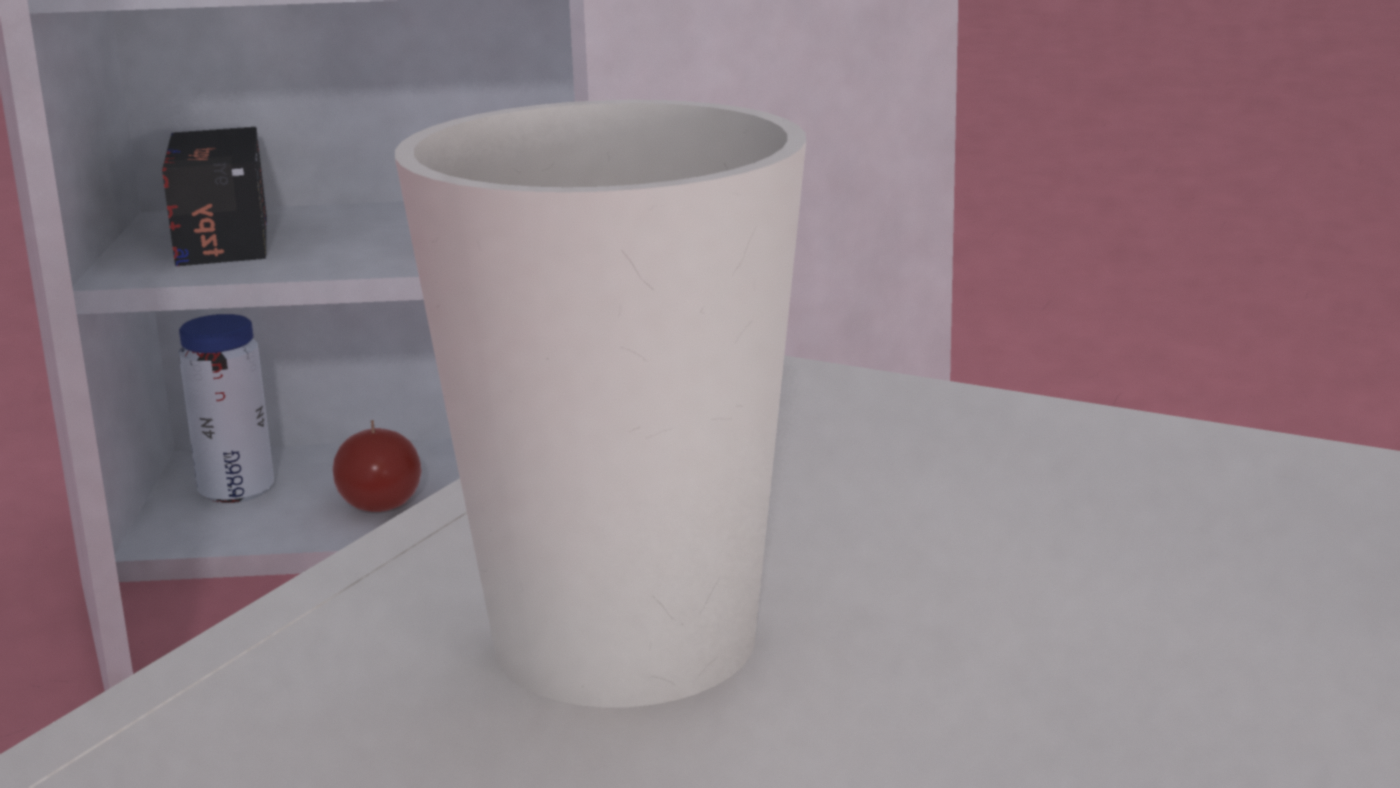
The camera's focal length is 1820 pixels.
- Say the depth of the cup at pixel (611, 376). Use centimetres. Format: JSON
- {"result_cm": 27.8}
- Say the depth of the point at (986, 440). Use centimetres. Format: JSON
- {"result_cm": 41.3}
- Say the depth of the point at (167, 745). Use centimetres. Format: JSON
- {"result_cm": 29.9}
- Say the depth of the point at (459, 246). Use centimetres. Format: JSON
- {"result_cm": 27.7}
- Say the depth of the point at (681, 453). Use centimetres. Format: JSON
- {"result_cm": 28.7}
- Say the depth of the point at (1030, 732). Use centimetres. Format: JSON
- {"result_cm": 29.5}
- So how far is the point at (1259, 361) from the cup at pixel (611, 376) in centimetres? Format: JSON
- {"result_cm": 156.0}
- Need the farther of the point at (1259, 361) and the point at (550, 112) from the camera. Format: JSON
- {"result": "point at (1259, 361)"}
